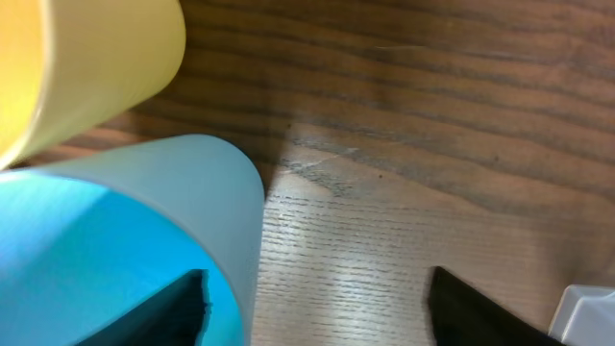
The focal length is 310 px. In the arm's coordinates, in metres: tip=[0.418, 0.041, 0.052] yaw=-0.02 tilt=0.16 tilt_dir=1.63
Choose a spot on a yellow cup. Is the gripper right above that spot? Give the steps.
Yellow cup: pixel (92, 51)
Spot straight below the gripper: (309, 205)
Offset right in the image ≈ -0.044 m
Offset up in the image ≈ 0.065 m
Image right, in the arm's axes = (cos(yaw), sin(yaw)) = (cos(-0.02), sin(-0.02)) = (1.000, -0.020)
Image up, in the arm's axes = (-sin(yaw), cos(yaw)) = (0.020, 1.000)
Move = offset right · image right + offset up · image up = -0.044 · (1.000, -0.020) + 0.065 · (0.020, 1.000) = (-0.043, 0.066) m
New position = tip + move = (0.418, 0.041) + (-0.043, 0.066) = (0.375, 0.107) m
Distance to move = √((-0.043)² + 0.066²) = 0.079 m
Lined up (within 0.02 m)? 0.079 ≥ 0.02, so no
